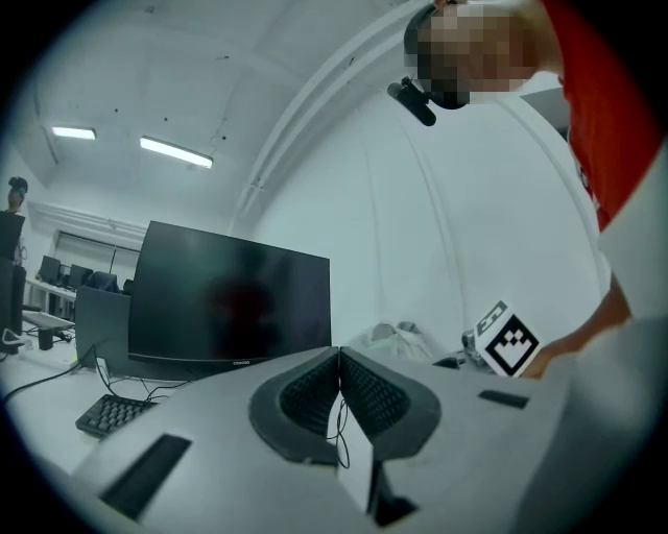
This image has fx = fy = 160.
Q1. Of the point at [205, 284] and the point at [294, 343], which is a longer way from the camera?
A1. the point at [294, 343]

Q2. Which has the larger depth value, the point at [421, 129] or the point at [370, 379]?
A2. the point at [421, 129]

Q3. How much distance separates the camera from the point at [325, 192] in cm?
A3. approx. 124.0 centimeters

